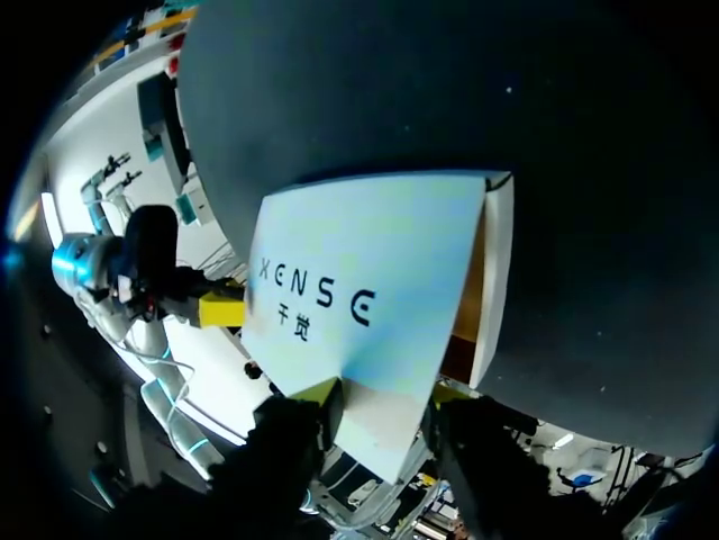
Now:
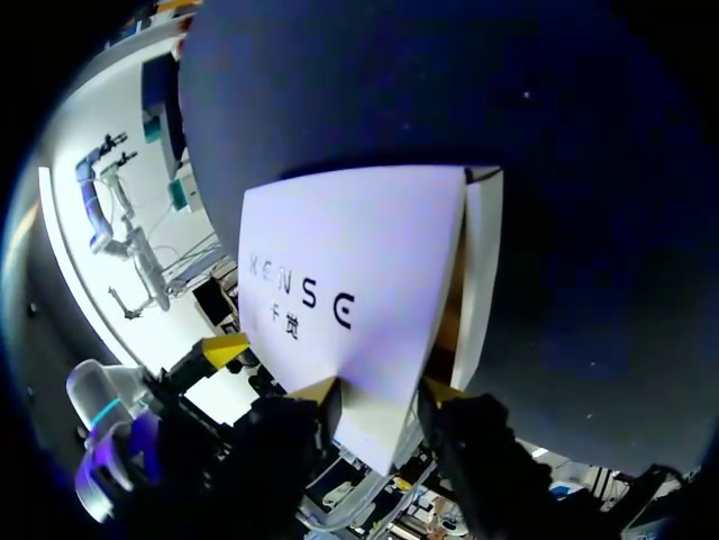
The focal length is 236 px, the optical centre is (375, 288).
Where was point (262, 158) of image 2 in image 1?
[273, 167]
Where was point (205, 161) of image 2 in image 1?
[213, 169]
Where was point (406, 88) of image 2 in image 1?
[411, 94]
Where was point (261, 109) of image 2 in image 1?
[268, 120]
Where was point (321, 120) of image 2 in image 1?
[331, 129]
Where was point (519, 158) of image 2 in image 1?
[523, 156]
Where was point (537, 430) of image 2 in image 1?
[556, 416]
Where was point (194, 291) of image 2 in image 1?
hidden
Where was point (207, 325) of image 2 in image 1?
[224, 333]
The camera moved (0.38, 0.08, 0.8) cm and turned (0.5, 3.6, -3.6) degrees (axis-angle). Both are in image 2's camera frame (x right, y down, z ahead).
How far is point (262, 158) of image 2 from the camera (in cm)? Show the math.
Same point in image 1: (273, 167)
Lens distortion: too large to triangulate
Estimated depth ≈ 19.9 cm
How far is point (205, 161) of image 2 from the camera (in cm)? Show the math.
Same point in image 1: (213, 169)
Lens distortion: too large to triangulate
Estimated depth ≈ 34.0 cm
